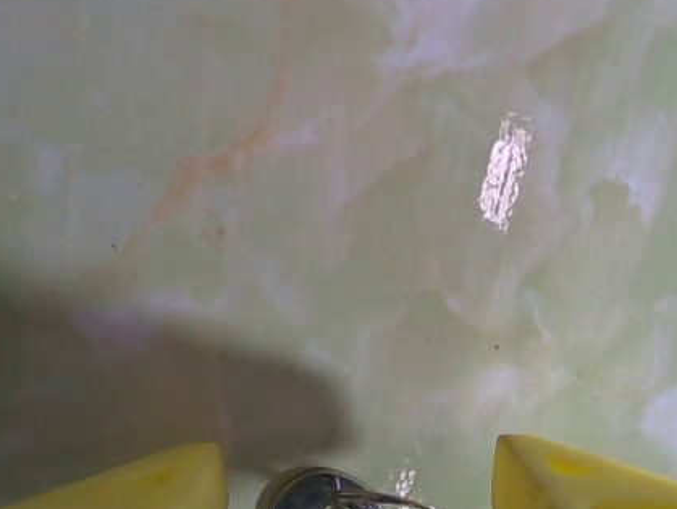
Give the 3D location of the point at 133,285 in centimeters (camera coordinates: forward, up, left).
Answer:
(9.0, -0.4, 2.9)

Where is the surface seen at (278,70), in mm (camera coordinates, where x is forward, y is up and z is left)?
(82, 24, 8)

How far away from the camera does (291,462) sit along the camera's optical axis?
4.06 inches

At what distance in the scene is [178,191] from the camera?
8.6cm

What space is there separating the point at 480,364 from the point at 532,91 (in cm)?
4.3

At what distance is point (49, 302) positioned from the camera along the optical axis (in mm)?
90

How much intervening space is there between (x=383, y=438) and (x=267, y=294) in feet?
0.104

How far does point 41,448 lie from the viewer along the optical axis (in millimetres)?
97

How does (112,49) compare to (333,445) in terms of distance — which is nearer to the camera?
(112,49)

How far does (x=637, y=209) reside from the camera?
0.095 metres

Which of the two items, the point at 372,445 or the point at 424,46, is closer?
the point at 424,46

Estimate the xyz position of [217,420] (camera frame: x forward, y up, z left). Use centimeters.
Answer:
(9.9, -2.6, 1.9)

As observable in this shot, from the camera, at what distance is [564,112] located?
8.9cm

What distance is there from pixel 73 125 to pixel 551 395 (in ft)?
0.275

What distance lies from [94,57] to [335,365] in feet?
0.182

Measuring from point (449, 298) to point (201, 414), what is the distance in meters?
0.042

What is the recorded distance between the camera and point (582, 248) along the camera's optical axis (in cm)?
9.6

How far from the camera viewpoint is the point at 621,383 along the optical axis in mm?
105

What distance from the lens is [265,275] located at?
0.302 ft

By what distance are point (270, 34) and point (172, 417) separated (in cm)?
5.9
